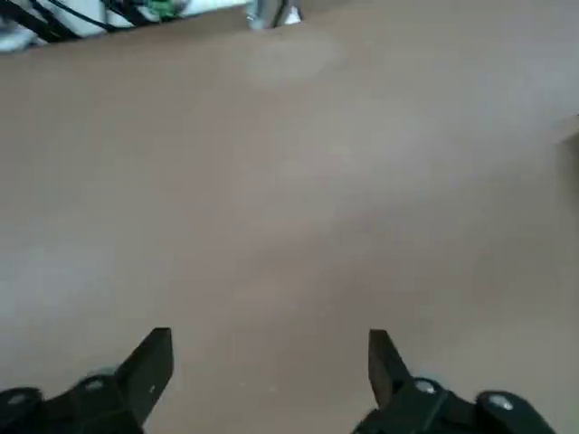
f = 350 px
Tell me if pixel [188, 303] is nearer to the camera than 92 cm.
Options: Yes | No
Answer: Yes
